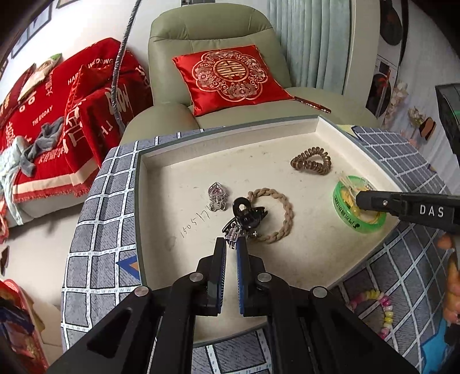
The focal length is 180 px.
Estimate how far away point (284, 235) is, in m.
0.151
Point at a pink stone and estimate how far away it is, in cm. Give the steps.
Position in the image: (217, 196)
Edge pixels: (209, 197), (228, 196)
Apparent span = √((228 - 209)² + (197 - 196)²) = 19 px
Actual span ≈ 2.0 cm
Depth = focal length × actual span / apparent span = 180 × 2.0 / 19 = 18.9 cm
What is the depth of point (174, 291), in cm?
6.8
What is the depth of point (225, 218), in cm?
16.8
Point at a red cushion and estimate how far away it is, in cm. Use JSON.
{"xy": [230, 75], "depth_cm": 58.2}
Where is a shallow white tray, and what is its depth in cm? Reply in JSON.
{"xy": [138, 184], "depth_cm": 16.3}
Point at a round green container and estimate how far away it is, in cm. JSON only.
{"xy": [345, 216], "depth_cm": 15.6}
